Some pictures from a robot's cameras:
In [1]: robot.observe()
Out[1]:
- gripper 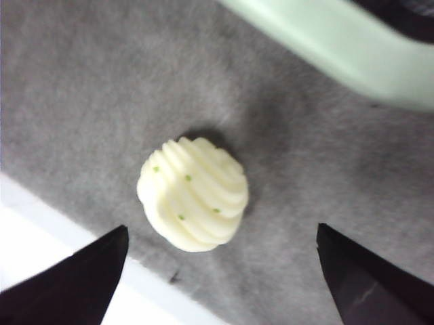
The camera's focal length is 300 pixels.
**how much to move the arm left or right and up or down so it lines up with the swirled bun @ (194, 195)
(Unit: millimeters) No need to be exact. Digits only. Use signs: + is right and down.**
-13, -10

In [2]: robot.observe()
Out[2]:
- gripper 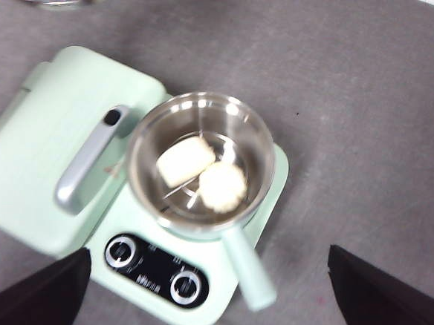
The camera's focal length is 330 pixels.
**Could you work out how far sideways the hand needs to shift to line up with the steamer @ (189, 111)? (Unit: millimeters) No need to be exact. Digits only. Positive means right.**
-23

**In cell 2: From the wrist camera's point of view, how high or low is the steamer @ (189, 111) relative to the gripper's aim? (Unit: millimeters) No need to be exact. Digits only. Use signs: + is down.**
-5

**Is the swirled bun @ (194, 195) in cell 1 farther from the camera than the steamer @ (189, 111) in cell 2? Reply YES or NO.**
NO

